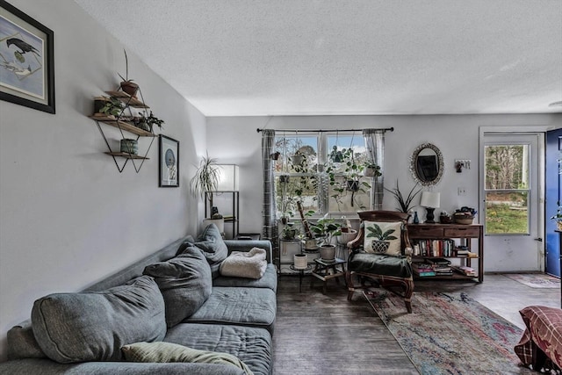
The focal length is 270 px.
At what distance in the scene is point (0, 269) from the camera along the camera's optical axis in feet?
3.75

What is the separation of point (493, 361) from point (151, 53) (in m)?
3.69

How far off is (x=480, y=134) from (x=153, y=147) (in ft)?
15.2

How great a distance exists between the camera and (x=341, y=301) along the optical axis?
3199mm

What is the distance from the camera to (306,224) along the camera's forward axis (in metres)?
3.81

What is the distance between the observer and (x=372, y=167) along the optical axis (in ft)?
13.0

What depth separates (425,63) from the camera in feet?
7.89

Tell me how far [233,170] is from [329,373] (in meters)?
2.62

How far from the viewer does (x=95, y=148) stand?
1.72 m

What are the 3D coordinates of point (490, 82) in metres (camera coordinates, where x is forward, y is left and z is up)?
(2.86, -2.23, 1.12)

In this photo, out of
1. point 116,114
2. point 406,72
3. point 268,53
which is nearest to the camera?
point 116,114

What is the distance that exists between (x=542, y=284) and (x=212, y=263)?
4.46 meters

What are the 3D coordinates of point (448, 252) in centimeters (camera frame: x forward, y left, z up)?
(379, -236, -92)

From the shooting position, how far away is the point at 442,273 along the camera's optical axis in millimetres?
3771

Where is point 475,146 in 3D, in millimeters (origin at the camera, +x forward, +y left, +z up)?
(4172, -3019, 641)

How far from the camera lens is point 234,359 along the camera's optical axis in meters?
1.23

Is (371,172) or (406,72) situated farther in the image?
(371,172)

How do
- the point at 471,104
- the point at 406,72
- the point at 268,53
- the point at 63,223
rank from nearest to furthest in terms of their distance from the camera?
1. the point at 63,223
2. the point at 268,53
3. the point at 406,72
4. the point at 471,104

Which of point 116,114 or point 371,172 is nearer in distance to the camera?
point 116,114

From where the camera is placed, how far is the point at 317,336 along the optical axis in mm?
2467

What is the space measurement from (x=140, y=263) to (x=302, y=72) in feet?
7.13

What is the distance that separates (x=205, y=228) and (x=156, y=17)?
2.44 metres

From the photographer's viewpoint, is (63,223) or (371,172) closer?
(63,223)
